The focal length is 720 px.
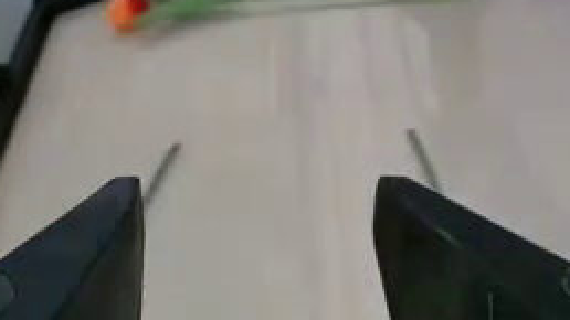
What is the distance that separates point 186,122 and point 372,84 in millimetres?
139

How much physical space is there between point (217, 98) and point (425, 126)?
16.2 cm

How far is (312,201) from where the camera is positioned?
0.443 metres

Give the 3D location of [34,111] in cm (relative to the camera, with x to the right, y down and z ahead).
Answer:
(-22.3, -4.2, 61.1)

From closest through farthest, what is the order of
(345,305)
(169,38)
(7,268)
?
(7,268) → (345,305) → (169,38)

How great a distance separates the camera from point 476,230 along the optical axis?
89 millimetres

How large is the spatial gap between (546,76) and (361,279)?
16.4 centimetres

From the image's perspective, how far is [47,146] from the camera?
1.877 ft

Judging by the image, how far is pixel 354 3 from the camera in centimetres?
54.5

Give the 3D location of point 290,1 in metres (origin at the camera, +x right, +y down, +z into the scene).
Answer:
(0.003, -0.129, 0.576)

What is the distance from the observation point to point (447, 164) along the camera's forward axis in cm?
42.6

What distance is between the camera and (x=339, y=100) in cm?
48.8

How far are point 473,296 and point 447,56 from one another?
0.413 metres

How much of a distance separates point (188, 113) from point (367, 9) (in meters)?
0.153

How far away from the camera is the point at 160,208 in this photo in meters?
0.484

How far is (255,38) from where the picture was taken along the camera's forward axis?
0.561 m

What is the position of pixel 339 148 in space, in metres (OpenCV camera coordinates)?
(0.032, -0.008, 0.462)

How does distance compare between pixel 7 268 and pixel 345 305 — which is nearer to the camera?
pixel 7 268

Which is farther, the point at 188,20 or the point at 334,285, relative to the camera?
the point at 188,20

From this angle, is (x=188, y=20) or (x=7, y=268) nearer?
(x=7, y=268)

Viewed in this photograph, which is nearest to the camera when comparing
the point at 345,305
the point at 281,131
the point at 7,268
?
the point at 7,268

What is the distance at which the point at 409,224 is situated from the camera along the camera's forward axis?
95mm

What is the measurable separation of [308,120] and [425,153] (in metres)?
0.086
